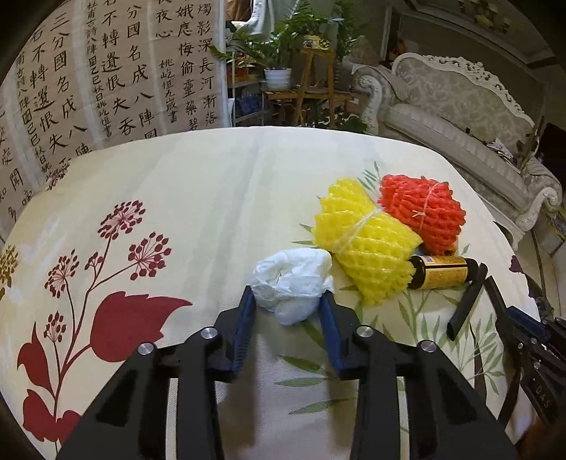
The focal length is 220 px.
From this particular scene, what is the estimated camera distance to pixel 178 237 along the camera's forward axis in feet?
0.51

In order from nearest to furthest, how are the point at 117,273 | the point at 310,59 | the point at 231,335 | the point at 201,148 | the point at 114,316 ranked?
the point at 231,335 → the point at 114,316 → the point at 117,273 → the point at 201,148 → the point at 310,59

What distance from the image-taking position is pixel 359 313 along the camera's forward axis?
0.407ft

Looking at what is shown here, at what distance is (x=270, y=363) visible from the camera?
0.340 feet

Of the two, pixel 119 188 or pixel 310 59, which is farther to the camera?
pixel 310 59

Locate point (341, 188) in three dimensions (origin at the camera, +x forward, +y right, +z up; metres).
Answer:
(0.128, 0.034, 0.031)

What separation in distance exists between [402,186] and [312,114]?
1321 mm

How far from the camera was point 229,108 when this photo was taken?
95.0 centimetres

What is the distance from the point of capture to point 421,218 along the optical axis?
130 mm

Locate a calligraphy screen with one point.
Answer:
[106,78]

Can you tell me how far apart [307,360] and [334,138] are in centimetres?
28.4

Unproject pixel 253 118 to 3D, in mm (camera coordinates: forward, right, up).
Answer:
(1341, -231, 832)

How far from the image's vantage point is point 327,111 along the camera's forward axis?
121.4cm

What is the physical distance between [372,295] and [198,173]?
0.20m

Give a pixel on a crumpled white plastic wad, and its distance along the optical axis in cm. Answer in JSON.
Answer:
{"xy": [292, 280], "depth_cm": 10.4}

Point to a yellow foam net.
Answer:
(364,241)

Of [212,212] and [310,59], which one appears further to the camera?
[310,59]

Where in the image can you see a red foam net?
[421,209]

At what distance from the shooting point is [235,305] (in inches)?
4.91

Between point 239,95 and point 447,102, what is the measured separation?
1.78 meters

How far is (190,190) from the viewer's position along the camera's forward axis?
7.68 inches
